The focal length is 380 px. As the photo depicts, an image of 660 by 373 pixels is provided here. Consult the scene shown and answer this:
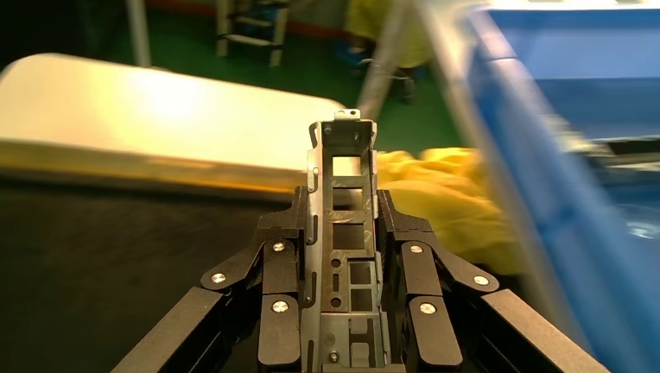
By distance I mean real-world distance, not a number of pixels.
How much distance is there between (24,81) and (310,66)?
76.29 inches

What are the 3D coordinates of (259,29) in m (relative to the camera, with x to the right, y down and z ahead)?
(-0.427, -0.946, 2.287)

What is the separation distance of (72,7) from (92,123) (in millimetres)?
1387

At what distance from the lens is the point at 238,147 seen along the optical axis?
0.602m

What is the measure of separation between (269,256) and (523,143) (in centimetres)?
21.2

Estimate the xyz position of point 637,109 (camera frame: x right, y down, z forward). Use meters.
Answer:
(0.260, -0.065, 0.322)

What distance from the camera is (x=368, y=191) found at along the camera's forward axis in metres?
0.144

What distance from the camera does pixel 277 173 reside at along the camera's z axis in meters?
0.564

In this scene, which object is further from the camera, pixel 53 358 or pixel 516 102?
pixel 53 358

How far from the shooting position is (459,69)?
14.28 inches

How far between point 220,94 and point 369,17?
67.25 inches

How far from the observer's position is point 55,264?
1.283 ft

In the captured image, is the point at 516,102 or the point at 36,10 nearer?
the point at 516,102

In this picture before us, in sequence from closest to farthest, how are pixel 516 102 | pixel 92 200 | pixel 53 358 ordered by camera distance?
pixel 516 102, pixel 53 358, pixel 92 200

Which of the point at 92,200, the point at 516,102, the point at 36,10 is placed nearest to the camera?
the point at 516,102

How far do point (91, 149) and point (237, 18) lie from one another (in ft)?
6.524

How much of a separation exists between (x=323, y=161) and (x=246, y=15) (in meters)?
2.350

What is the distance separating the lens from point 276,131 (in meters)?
0.652

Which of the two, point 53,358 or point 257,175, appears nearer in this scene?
point 53,358

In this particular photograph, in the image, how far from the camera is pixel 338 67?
8.047ft

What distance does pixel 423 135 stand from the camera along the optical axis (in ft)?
7.069

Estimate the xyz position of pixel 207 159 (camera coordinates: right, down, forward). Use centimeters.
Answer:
(-18.0, -4.0, 55.1)

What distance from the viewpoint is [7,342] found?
33.6 cm
